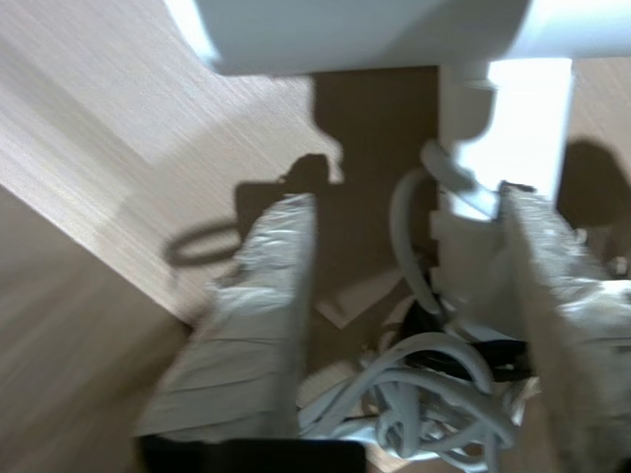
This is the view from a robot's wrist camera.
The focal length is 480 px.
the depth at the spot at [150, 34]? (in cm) ~15.0cm
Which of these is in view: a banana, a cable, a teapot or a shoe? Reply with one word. Cable
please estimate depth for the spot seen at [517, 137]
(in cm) ~11.6cm
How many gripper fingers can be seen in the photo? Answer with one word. Two
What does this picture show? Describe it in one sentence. A blurry wrist-camera view shows a gripper with tape-wrapped fingers above a bundled pale cord and a white object, with dark shadows cast on a light wood-look surface.
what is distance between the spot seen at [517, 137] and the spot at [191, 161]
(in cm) ~10.6cm
